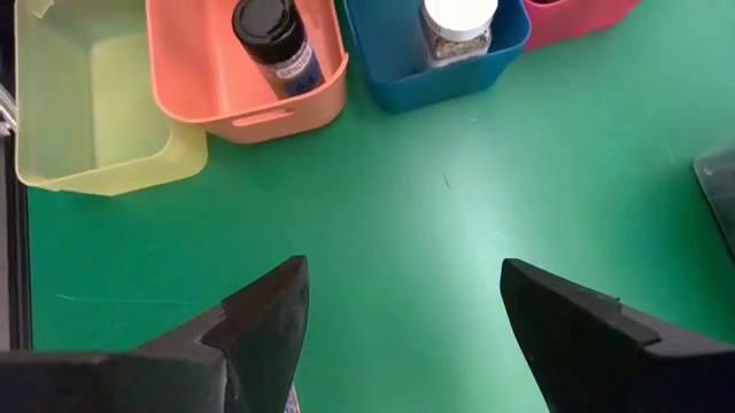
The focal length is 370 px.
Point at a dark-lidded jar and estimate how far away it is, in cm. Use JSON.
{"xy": [270, 41], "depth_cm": 23.6}
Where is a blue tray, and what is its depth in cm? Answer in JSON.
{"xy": [391, 70], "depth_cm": 34.3}
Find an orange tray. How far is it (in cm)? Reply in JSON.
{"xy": [207, 93], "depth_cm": 33.3}
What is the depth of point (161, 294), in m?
0.321
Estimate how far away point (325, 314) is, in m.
0.305
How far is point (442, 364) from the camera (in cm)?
28.9
